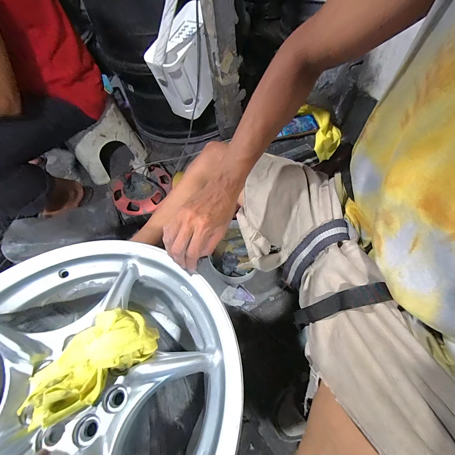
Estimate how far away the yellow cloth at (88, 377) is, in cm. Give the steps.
Opposite edges: (18, 416), (141, 315)
Actual span: about 20.5 cm
Apparent span = sqrt((141 - 18)^2 + (416 - 315)^2) = 159 px
Focal length: about 230 px
Depth = focal length * actual span / apparent span = 230 * 20.5 / 159 = 29.7 cm
